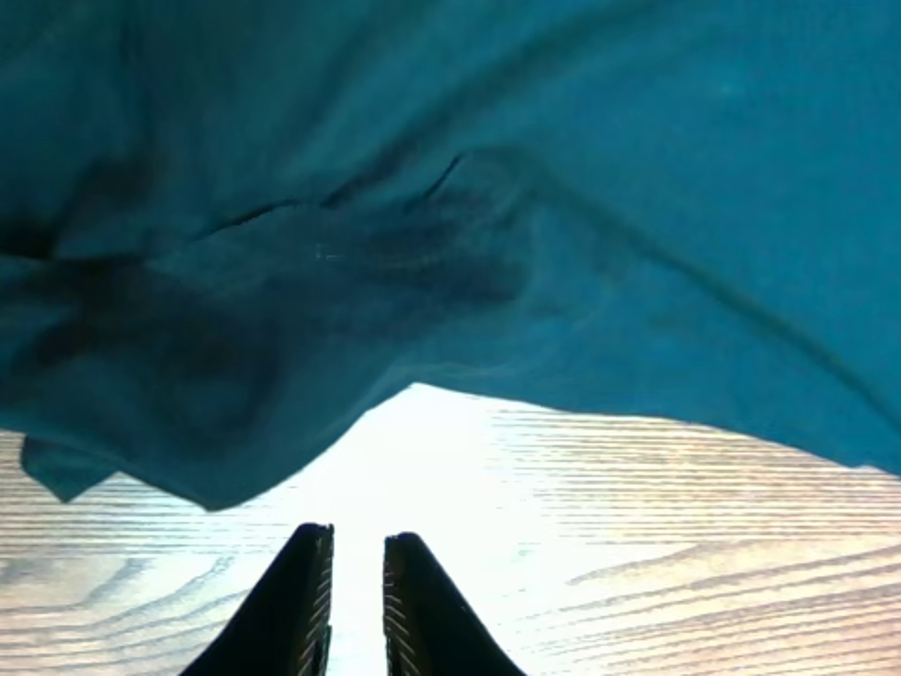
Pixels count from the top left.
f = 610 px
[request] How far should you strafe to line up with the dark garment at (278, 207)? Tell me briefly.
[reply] Maybe 22mm left.
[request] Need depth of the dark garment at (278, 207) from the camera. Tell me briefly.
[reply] Roughly 165mm from the viewpoint.
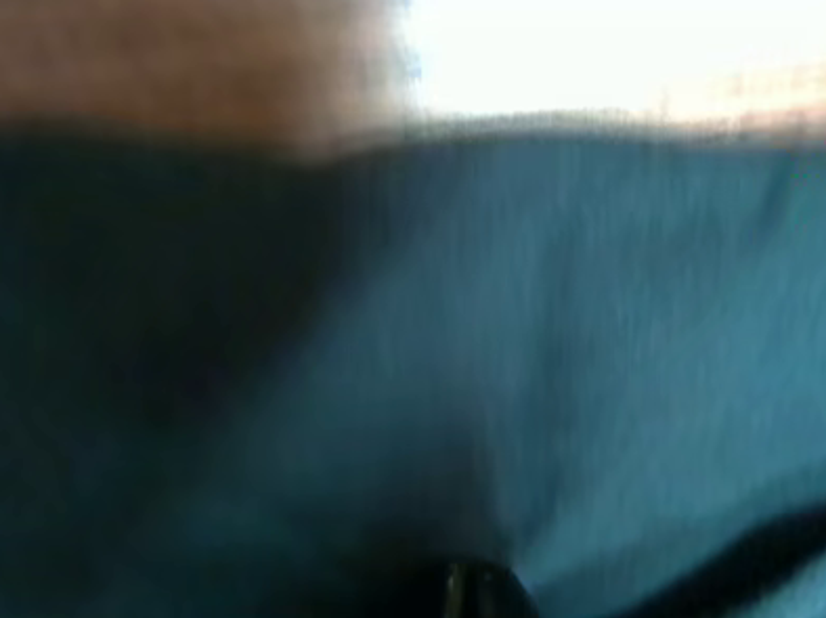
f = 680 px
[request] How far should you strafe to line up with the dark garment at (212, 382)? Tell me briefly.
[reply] Maybe 33mm left.
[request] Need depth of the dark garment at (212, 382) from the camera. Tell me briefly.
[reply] Roughly 89mm from the viewpoint.
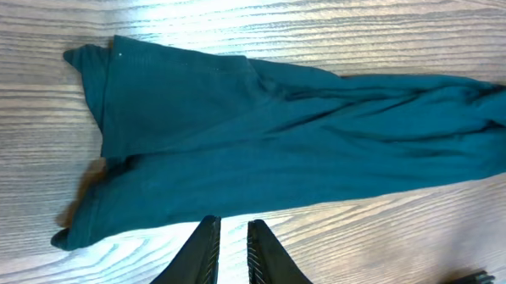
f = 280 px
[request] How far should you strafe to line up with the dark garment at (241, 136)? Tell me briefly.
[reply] Maybe 6mm right.
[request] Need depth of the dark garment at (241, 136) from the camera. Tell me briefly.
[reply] Roughly 283mm from the viewpoint.
